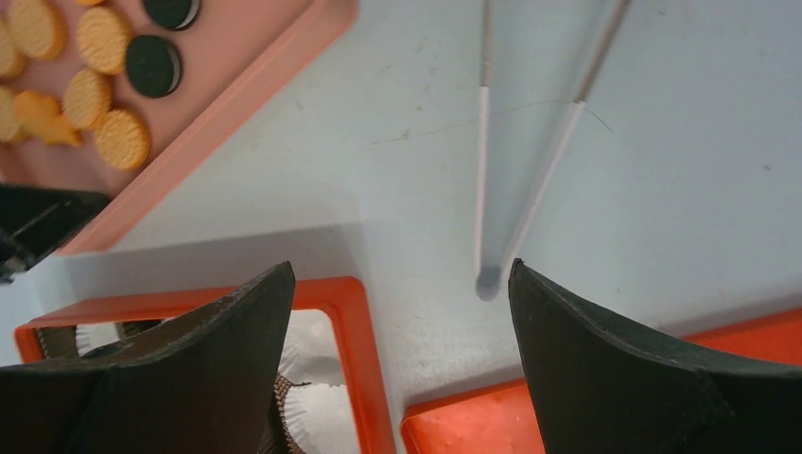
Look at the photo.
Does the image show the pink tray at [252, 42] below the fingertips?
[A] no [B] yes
A
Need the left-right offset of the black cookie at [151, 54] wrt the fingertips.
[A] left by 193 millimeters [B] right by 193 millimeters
A
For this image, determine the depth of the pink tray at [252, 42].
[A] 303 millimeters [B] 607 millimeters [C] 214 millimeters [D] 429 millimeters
A
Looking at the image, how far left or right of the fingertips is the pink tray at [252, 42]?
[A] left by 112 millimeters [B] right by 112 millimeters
A
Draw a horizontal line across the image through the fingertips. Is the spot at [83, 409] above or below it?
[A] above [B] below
B
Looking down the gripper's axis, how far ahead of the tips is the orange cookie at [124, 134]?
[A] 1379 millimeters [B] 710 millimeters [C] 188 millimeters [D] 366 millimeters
C
